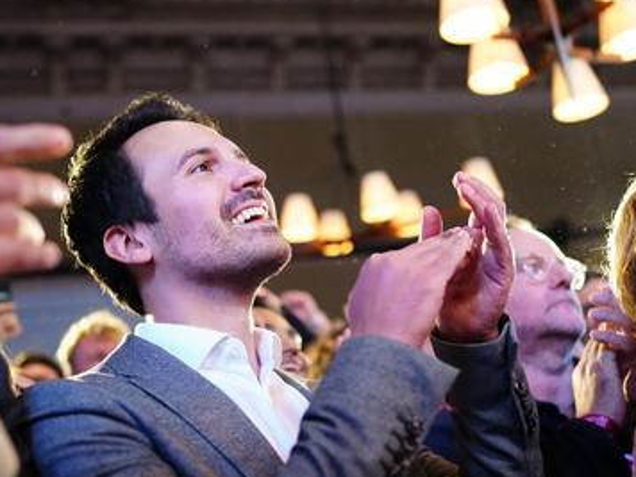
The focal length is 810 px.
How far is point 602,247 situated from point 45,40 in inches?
186

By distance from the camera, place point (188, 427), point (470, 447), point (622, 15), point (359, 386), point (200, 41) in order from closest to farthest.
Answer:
point (359, 386), point (188, 427), point (470, 447), point (622, 15), point (200, 41)

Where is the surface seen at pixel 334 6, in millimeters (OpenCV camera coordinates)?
(131, -1803, 6279)

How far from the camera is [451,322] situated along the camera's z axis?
134 centimetres

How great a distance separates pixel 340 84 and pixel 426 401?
5845 millimetres

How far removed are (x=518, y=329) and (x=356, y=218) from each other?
4186 mm

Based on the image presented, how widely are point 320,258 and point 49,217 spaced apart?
6.37ft

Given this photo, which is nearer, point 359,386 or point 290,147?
point 359,386

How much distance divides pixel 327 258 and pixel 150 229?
359cm

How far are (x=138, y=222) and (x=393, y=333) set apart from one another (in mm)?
668

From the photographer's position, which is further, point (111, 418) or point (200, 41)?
point (200, 41)

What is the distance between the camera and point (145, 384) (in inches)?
46.3

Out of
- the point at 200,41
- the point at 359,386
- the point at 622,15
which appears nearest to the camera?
the point at 359,386

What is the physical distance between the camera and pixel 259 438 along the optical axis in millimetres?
1145

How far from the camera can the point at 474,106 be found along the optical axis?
21.6 ft

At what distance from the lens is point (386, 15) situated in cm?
643

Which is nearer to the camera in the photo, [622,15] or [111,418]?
[111,418]

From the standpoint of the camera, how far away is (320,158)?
6.40m

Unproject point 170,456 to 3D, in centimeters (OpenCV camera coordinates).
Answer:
(-19, 29, 107)

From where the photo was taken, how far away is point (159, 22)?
5.99m

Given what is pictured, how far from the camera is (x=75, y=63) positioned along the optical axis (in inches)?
241

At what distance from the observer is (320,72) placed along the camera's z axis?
260 inches

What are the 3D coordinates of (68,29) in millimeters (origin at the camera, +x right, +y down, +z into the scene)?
(-1825, -1530, 5870)
